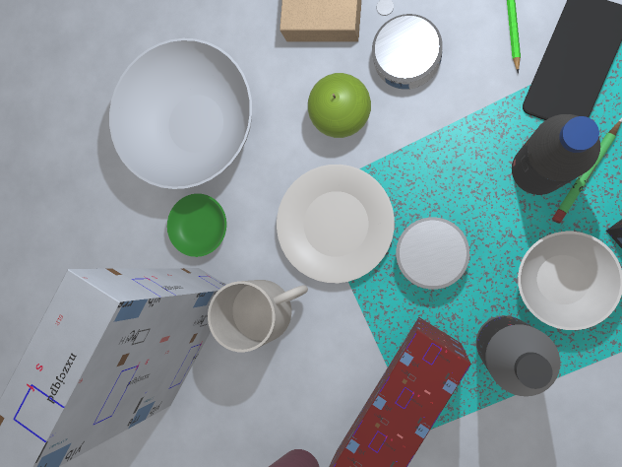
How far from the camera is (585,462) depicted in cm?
65.3

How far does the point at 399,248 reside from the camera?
2.211 feet

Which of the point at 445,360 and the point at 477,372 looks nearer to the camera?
the point at 445,360

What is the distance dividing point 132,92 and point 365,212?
13.65 inches

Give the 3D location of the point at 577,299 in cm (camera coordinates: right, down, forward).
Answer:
(31.0, 7.6, 66.1)

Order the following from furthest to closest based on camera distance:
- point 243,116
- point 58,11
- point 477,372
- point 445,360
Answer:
point 58,11
point 243,116
point 477,372
point 445,360

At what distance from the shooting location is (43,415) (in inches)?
18.69

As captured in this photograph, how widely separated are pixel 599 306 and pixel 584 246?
69 mm

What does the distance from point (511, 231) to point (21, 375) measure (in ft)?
1.775

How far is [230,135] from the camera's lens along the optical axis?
2.468 ft

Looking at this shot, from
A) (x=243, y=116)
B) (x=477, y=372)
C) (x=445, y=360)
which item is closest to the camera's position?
(x=445, y=360)

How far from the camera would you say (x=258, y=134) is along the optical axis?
2.470 feet

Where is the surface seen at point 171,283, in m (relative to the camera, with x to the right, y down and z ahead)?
(-0.150, 0.053, 0.610)

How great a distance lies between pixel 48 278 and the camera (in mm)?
801

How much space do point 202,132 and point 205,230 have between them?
132 mm

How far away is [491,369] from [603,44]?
40.8cm

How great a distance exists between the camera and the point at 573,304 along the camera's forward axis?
2.164 feet

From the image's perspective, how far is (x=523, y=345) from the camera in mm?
529

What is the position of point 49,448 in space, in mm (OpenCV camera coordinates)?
(-224, 184, 486)

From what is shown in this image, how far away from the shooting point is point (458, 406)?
0.683m

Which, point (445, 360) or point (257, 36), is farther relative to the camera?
point (257, 36)

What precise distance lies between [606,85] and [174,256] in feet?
1.904
